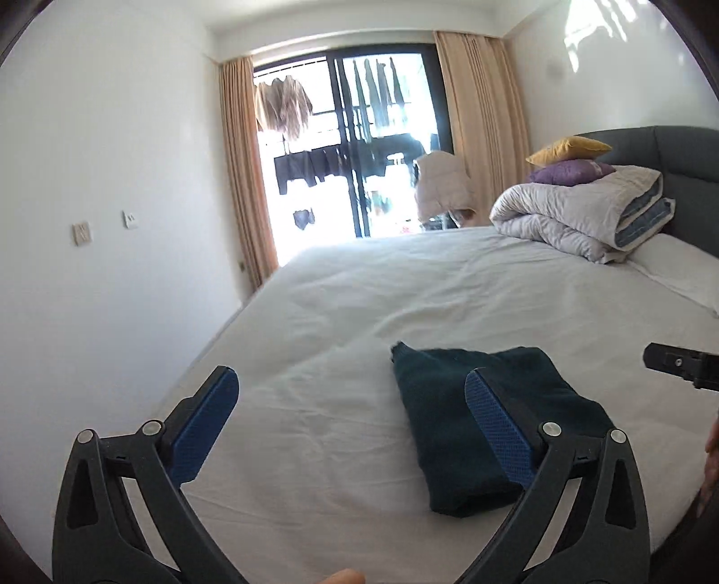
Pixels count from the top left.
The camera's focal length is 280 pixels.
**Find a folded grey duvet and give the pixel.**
[584, 215]

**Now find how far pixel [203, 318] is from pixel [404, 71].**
3.03 m

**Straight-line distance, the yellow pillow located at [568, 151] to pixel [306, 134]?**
2.63 m

